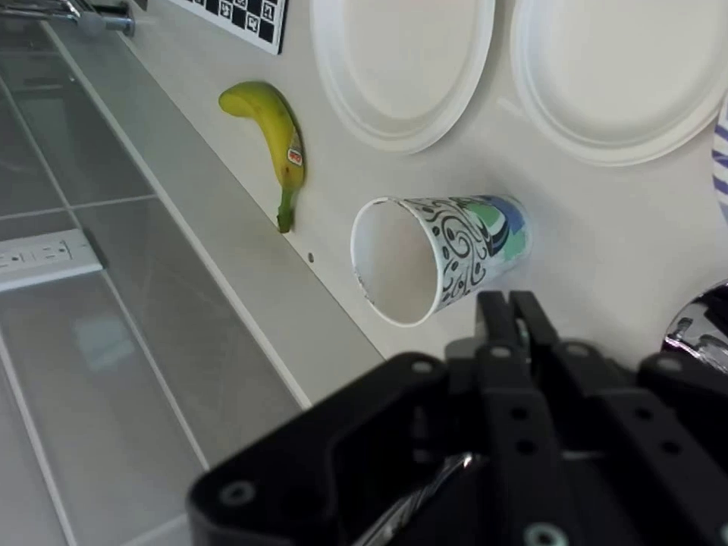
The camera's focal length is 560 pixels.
**Does the gap between the lens and the spot at pixel (291,450) exceed 5 cm? (Y/N)**
Y

**How far back from the lens is the spot at pixel (337,411)?**
10.6 cm from the camera.

**Has the banana at (271,136) got more than 97 cm of space between it and the camera? (Y/N)**
N

**Estimate depth: the paper cup at (471,243).**
I'd say 35.3 cm.

**So how far away from us is the spot at pixel (719,52) in this picture?**
Looks like 28.0 cm.

**Distance from the paper cup at (471,243) to the banana at (271,136)?**
33.2 cm or so.

